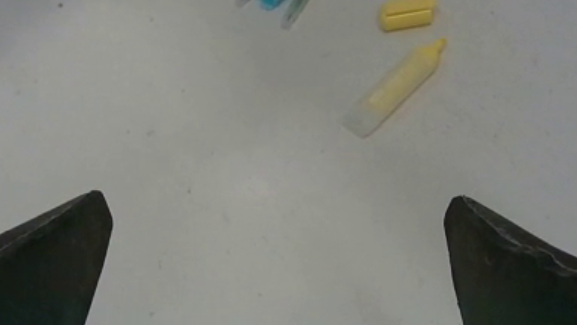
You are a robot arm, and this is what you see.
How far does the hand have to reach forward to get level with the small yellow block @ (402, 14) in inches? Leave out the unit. 11.3
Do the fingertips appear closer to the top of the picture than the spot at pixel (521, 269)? yes
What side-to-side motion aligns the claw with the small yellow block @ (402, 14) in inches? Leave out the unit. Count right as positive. 3.3
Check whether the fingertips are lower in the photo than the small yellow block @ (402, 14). yes
